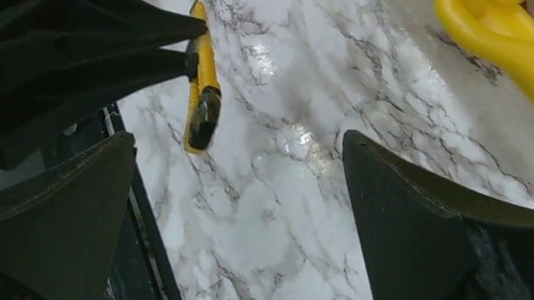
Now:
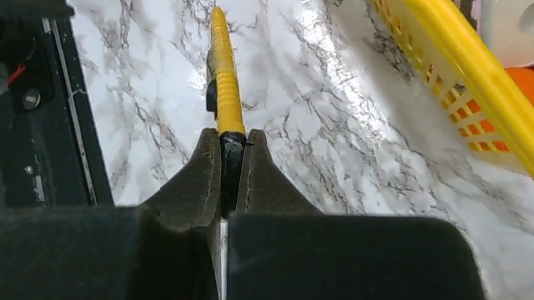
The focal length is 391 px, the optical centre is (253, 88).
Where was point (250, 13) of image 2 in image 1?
[281, 8]
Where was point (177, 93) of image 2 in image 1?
hidden
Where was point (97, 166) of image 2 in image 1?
[140, 194]
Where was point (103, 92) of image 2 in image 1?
[136, 113]
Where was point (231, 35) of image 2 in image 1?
[262, 37]
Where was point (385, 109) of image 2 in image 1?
[463, 119]
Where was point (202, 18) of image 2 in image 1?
[228, 20]
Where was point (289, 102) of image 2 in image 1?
[339, 115]
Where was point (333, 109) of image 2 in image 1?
[393, 122]
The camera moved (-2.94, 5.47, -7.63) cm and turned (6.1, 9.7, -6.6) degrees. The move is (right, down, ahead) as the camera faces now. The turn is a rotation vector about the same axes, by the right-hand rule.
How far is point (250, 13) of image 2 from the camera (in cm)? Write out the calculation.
In image 1: (281, 8)
Lens distortion: small
Corrected for the turn = (281, 8) rotated by (-6.1, -9.7, 6.6) degrees = (221, 50)
Disparity in y = 50 − 13 = 37 px
Pixels from centre = 50 − 88 = -38 px
Depth = (focal length × move down − pixels from centre × move ahead) ÷ disparity = (391 × 5.47 − (-38) × (-7.63)) ÷ 37 = (2138.77 − 289.94) ÷ 37 = 1848.83 ÷ 37 = 50.0 cm
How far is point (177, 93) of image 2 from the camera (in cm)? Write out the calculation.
In image 1: hidden, so can't triangulate
Depth by eye ≈ 49.4 cm
